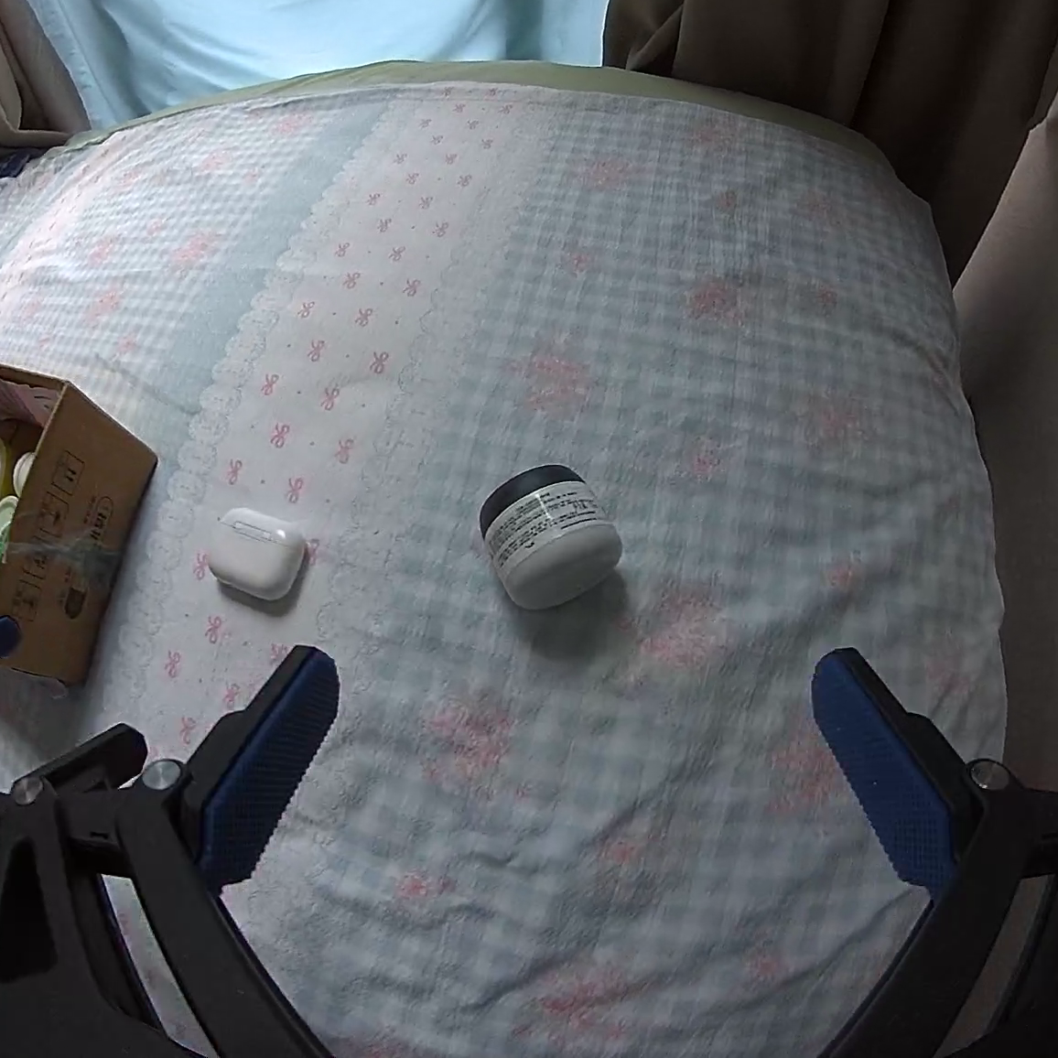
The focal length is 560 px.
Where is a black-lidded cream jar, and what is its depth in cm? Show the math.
Position in the image: (553, 544)
Edge pixels: (511, 477), (581, 593)
Apparent size = sqrt((581 - 511)^2 + (593 - 477)^2) = 135 px
True size: about 5.9 cm
Distance = focal length * true size / apparent size = 560 * 5.9 / 135 = 24.5 cm
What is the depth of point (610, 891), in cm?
21.0
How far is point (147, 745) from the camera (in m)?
0.234
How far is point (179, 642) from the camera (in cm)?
26.0
